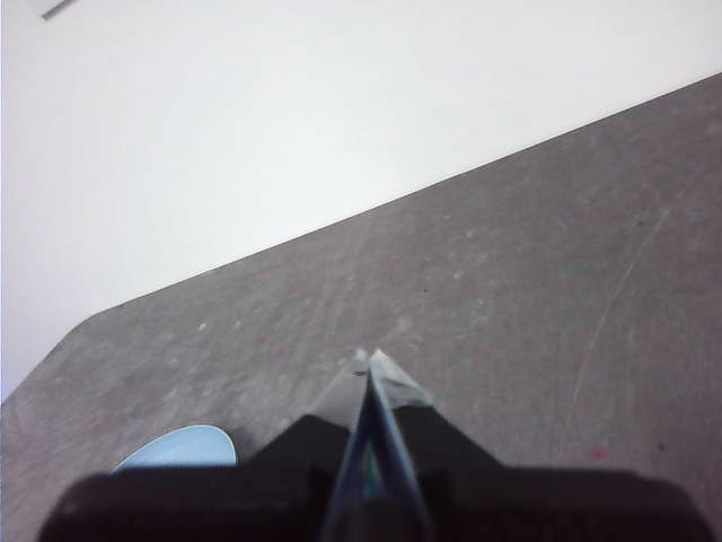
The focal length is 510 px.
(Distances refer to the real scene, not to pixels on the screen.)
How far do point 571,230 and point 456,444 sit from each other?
497mm

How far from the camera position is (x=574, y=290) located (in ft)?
1.51

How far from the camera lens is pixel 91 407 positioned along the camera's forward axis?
72.0 cm

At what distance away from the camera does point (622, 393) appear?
35.7cm

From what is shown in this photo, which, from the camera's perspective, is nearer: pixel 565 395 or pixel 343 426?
pixel 343 426

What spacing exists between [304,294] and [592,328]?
0.40m

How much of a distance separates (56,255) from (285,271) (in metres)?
0.50

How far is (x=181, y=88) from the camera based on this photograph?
76.8 cm

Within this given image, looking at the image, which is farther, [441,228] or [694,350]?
[441,228]

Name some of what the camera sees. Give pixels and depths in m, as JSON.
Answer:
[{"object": "plate", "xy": [182, 448], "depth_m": 0.507}]

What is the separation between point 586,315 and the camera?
0.43 meters

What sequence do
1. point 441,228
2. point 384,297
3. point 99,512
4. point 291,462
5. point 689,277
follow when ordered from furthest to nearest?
1. point 441,228
2. point 384,297
3. point 689,277
4. point 291,462
5. point 99,512

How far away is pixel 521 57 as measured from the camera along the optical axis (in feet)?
2.25

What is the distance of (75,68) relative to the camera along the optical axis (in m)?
0.77

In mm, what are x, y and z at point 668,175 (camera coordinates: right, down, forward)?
(314, -99, 538)

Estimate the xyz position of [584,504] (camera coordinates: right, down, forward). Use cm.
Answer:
(2.3, 2.5, 5.4)

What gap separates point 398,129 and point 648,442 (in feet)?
1.84

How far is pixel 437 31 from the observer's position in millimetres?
681
